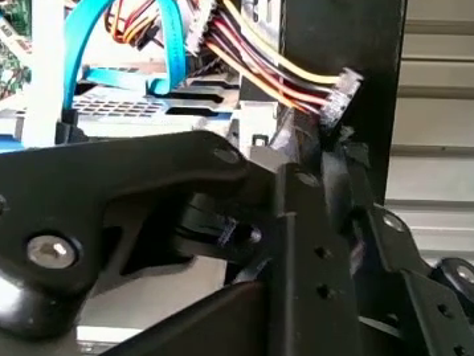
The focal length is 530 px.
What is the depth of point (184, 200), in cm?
10.9
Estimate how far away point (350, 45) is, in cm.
15.5
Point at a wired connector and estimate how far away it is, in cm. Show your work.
Pixel: (347, 85)
Endpoints: (324, 127), (354, 71)
Apparent span = √((354 − 324)² + (127 − 71)²) = 64 px
Physical span ≈ 1.9 cm
Distance = focal length × physical span ÷ apparent span = 530 × 1.9 ÷ 64 = 15.7 cm
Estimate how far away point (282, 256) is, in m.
0.092
